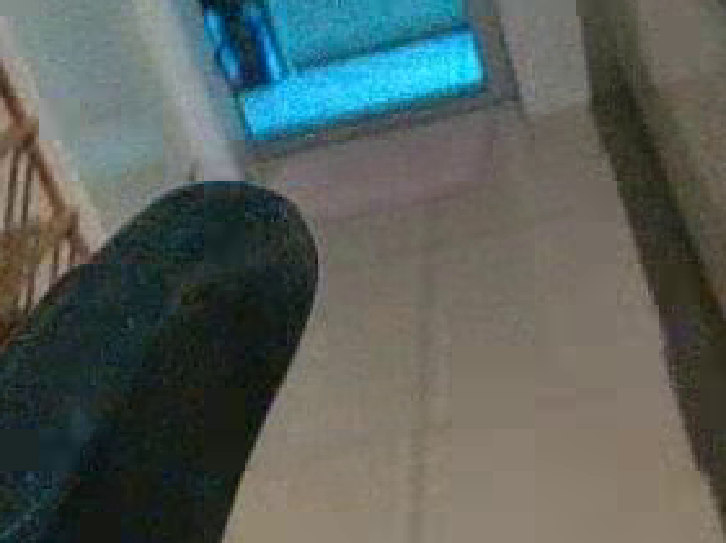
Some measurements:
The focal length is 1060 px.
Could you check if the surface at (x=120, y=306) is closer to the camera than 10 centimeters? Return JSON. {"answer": true}
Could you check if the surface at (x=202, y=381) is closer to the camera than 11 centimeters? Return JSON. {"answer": true}
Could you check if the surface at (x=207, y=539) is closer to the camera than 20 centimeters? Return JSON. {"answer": true}
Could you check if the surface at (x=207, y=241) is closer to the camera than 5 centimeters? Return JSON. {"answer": false}
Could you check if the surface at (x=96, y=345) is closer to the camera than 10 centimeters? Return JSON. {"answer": true}
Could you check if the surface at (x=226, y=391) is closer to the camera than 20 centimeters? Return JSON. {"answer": true}
